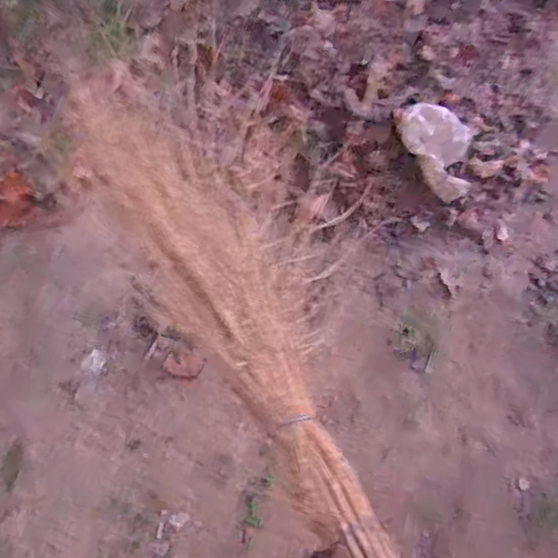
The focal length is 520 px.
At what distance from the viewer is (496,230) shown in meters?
1.48

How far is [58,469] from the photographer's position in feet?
3.78

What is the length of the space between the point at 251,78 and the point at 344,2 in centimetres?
66.0

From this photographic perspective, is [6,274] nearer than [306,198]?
No

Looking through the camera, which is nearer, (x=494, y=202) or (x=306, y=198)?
(x=306, y=198)

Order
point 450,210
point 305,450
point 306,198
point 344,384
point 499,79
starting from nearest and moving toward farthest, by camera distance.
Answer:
point 305,450, point 306,198, point 344,384, point 450,210, point 499,79

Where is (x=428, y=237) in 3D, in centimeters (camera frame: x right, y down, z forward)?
(41.2, -11.5, 144.7)

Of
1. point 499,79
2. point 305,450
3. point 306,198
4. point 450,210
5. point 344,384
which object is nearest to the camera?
point 305,450

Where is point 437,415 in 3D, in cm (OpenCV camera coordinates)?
(38.1, 32.9, 125.7)

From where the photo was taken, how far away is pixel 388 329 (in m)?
1.36

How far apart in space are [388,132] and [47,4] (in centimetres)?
127.4

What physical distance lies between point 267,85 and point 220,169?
1.790 ft

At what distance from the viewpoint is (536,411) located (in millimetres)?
1234

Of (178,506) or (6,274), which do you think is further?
(6,274)

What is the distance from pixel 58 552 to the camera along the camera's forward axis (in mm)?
1089

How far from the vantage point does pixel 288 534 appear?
1150 millimetres

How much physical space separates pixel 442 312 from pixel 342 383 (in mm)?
329

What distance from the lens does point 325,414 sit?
131.1 cm

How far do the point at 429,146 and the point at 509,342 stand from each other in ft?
1.86

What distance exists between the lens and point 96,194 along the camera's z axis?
1.42 meters

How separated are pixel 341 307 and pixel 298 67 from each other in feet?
2.29

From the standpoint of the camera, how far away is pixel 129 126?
58.24 inches

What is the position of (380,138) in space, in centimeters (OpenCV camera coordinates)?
(28.0, -38.7, 143.8)
